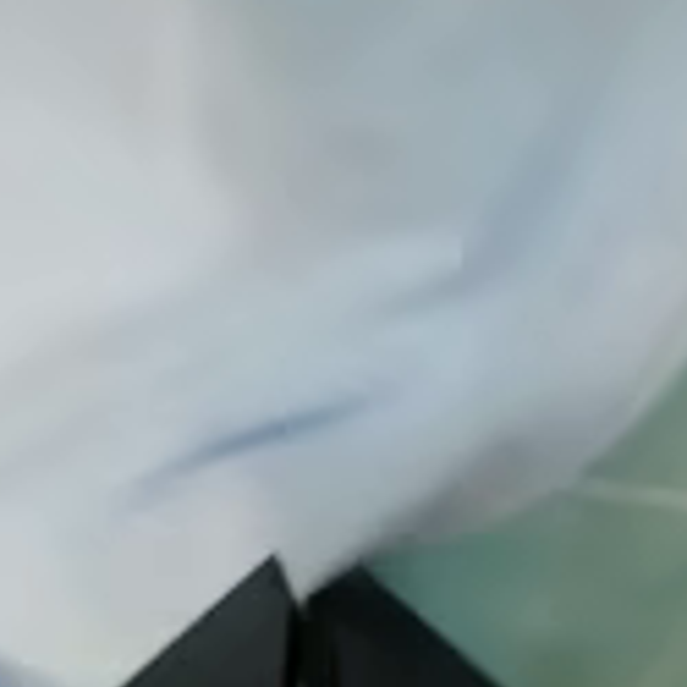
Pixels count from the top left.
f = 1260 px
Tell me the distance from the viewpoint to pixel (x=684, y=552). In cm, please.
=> 20.5 cm
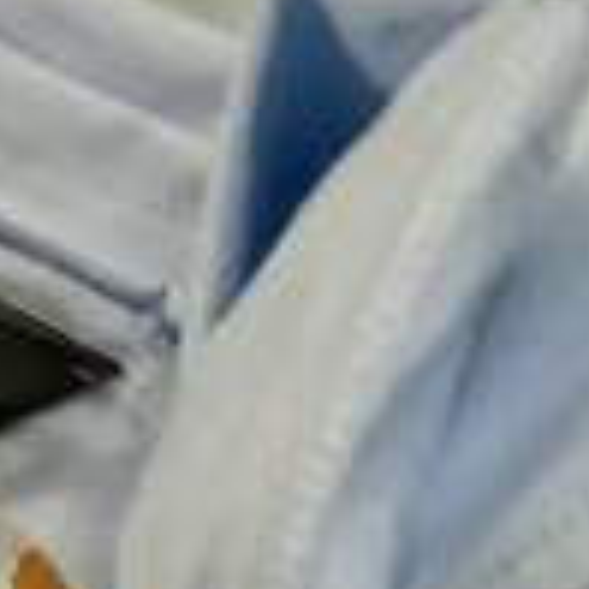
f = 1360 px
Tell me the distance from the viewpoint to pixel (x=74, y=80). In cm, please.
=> 43.5 cm
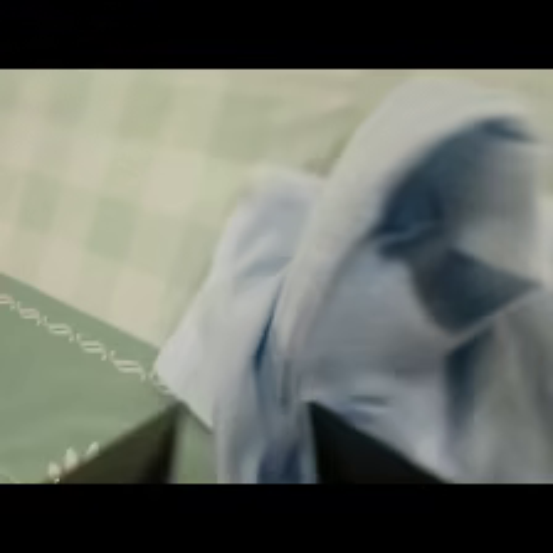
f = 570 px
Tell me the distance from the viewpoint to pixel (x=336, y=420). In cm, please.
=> 17.6 cm
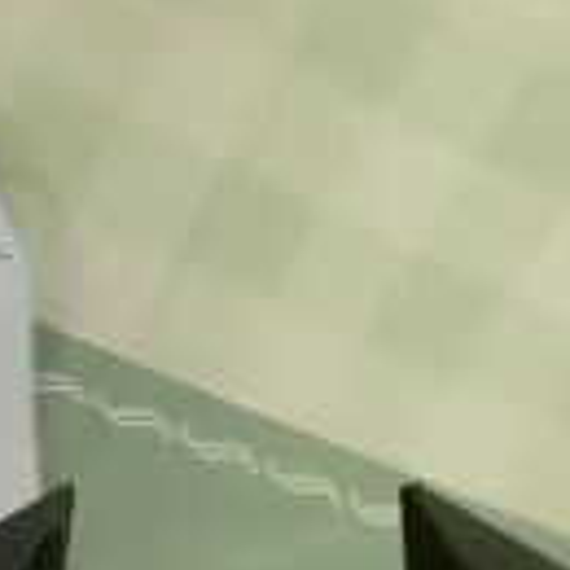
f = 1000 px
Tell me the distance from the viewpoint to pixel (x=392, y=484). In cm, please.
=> 38.9 cm
